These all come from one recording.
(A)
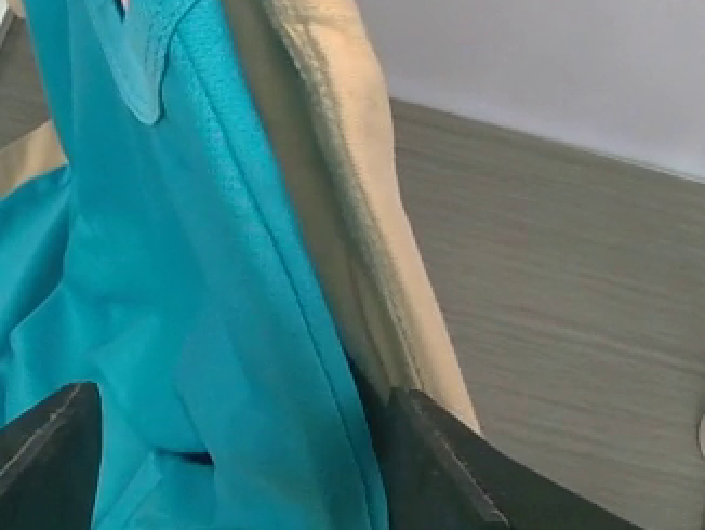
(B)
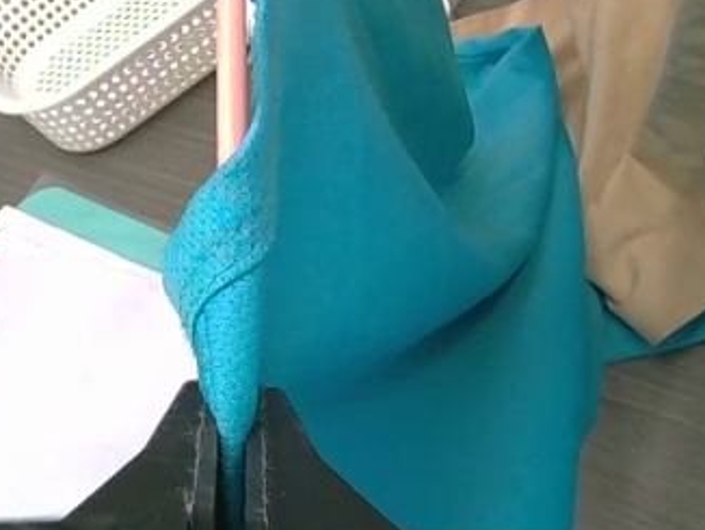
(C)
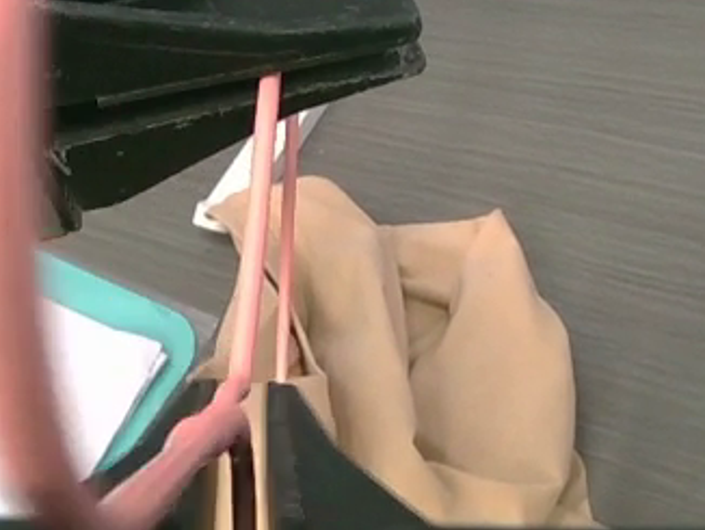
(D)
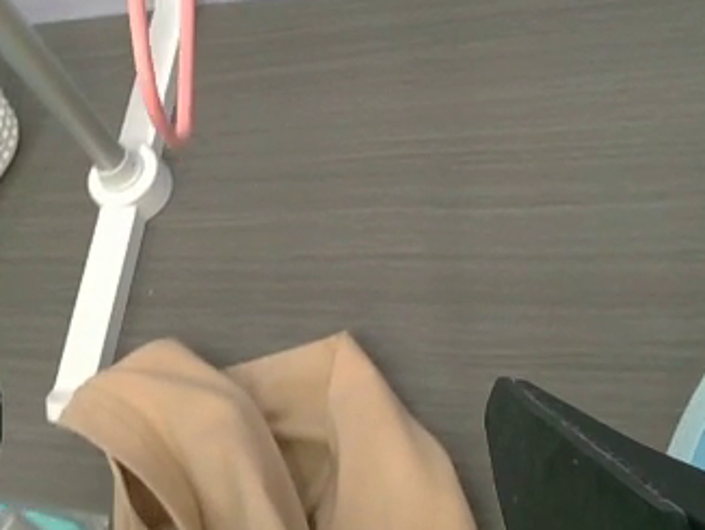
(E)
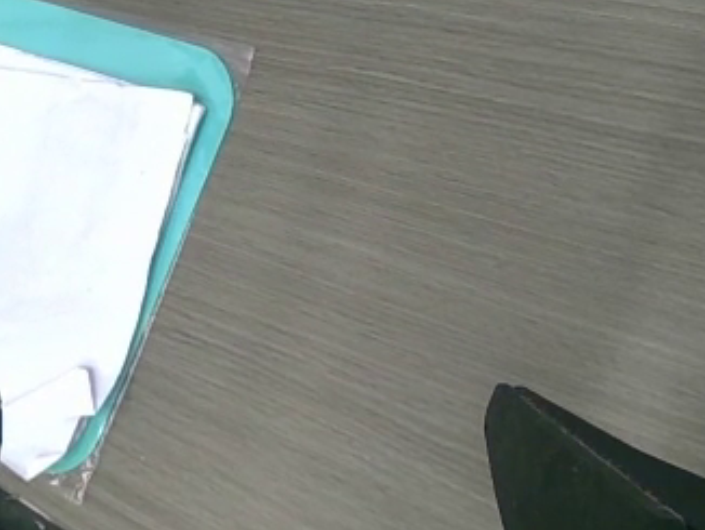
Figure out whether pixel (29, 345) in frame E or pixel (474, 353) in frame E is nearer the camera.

pixel (474, 353) in frame E

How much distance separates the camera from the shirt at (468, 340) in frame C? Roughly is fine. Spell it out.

four hundred fifty-three millimetres

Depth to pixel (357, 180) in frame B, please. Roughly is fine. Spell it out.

one hundred sixty-five millimetres

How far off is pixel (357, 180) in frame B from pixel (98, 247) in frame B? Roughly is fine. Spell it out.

five hundred thirty-six millimetres

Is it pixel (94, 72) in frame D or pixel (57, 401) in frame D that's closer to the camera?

pixel (57, 401) in frame D

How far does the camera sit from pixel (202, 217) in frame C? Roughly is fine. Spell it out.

five hundred seventy-eight millimetres

